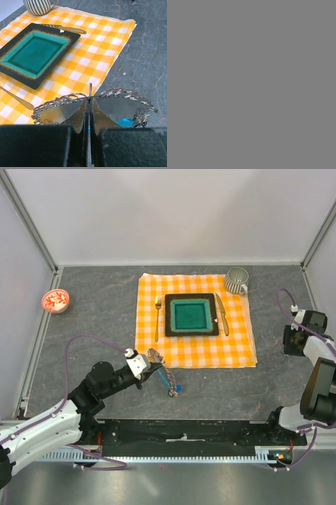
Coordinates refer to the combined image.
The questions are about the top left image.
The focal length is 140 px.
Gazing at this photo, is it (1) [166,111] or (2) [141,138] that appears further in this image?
(1) [166,111]

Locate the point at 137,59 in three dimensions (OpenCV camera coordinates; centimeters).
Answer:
(14.1, -6.3, 35.0)

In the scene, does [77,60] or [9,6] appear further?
[9,6]

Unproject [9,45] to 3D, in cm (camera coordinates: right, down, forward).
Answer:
(-22.9, -11.8, 43.5)

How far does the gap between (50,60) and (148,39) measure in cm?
28.4

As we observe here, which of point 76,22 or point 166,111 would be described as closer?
point 166,111

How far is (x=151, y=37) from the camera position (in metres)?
0.383

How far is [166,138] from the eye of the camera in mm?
31

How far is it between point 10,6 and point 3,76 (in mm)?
396

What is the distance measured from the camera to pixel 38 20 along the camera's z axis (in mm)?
523

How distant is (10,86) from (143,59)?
0.355 m

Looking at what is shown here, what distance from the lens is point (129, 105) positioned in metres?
0.157

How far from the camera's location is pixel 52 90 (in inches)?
13.14

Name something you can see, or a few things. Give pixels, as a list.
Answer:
- cyan clip [126, 122]
- keyring [117, 93]

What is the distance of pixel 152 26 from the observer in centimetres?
40.7

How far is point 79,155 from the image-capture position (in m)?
0.056

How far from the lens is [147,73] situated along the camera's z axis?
321mm

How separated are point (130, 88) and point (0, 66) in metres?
0.351
